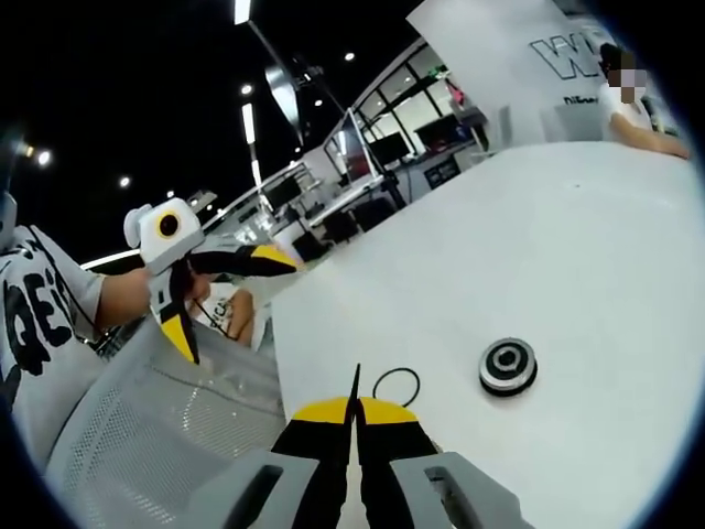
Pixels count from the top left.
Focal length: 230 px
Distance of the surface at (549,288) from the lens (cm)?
16.8
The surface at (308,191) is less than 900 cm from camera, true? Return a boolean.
True
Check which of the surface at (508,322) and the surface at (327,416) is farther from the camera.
surface at (508,322)
